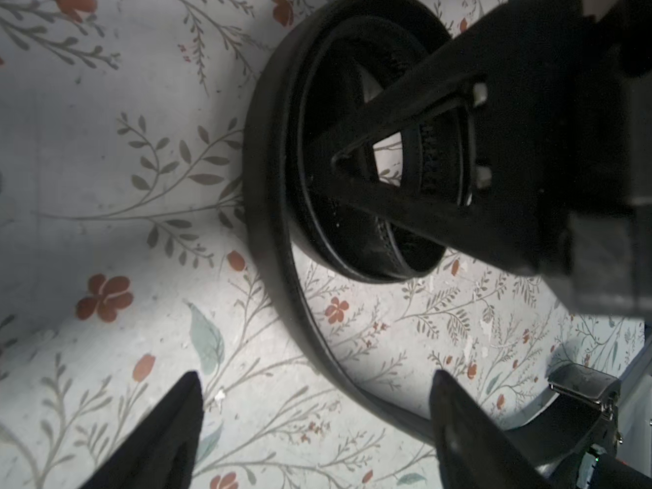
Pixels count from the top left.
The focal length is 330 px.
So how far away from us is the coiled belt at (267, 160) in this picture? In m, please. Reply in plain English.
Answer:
The distance between the camera and the coiled belt at (267, 160) comes out to 0.121 m.
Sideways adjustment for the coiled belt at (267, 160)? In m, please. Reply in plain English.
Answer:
Centering the tool tip on the coiled belt at (267, 160) calls for a sideways translation of 0.017 m left.
